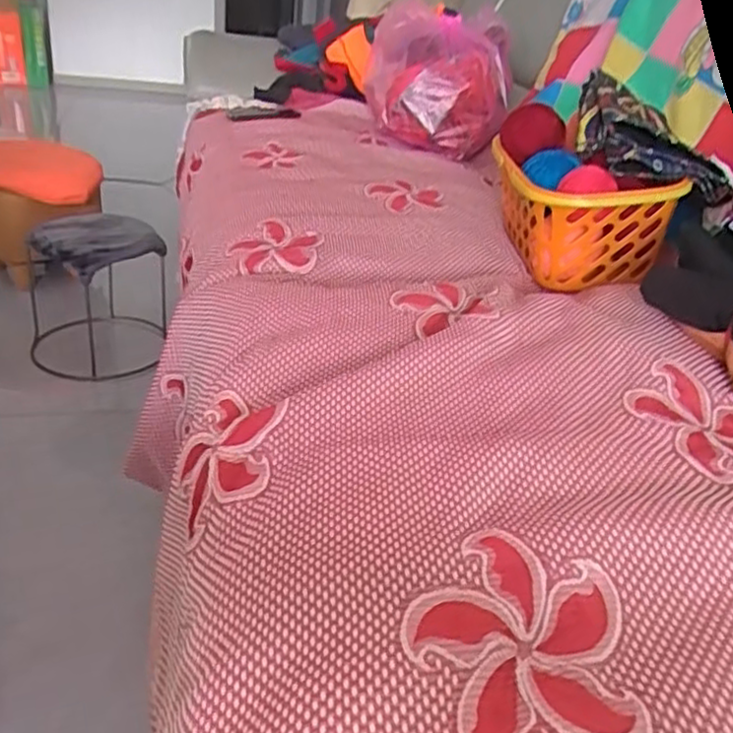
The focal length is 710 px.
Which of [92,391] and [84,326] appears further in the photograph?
[84,326]

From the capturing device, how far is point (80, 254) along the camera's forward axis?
134.6 cm

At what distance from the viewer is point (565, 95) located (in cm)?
154.5

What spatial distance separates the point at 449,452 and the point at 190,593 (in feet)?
0.70

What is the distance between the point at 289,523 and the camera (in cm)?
48.3

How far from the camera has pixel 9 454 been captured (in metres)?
1.29

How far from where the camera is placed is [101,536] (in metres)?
1.19

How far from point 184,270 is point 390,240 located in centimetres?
37.1

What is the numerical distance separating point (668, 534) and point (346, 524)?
21.5 centimetres

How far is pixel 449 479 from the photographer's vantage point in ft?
1.68

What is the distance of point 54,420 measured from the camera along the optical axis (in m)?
1.33

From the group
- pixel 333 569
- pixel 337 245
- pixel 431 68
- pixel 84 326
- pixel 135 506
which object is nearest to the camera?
pixel 333 569

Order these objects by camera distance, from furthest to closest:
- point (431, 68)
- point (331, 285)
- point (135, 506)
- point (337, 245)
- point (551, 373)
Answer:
1. point (431, 68)
2. point (135, 506)
3. point (337, 245)
4. point (331, 285)
5. point (551, 373)

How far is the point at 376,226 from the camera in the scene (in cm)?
104.8

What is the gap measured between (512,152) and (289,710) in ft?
2.80

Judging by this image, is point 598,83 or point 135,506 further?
point 135,506

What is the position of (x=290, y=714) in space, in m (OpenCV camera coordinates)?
(-0.040, 0.182, 0.370)

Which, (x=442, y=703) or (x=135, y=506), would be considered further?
(x=135, y=506)

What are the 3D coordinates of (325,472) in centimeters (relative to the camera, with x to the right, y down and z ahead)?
(-3.0, 7.8, 52.3)

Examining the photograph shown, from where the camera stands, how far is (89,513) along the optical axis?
1215 millimetres

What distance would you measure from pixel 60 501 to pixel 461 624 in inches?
40.24

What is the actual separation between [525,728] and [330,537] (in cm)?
16.7

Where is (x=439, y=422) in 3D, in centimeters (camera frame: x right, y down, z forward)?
(5.9, 4.5, 57.3)
